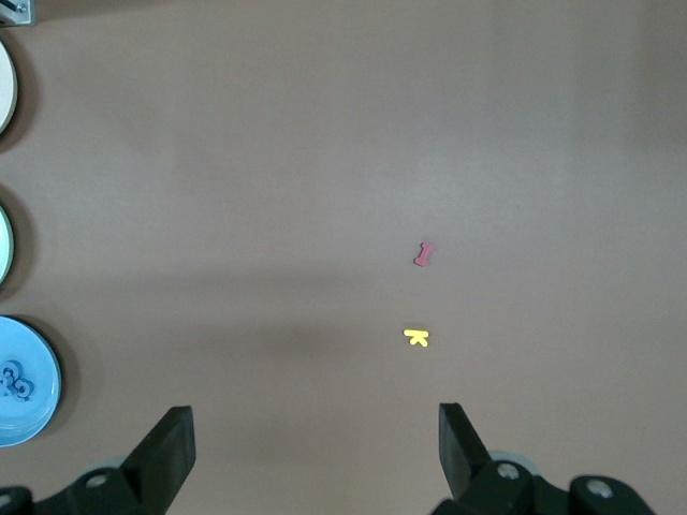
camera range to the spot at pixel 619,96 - 0.543 meters
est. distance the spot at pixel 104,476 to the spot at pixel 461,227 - 0.525 meters
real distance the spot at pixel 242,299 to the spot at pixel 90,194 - 0.274 meters
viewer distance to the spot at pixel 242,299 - 0.602 meters
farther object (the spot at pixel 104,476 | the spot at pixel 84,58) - the spot at pixel 84,58
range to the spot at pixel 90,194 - 0.608 meters
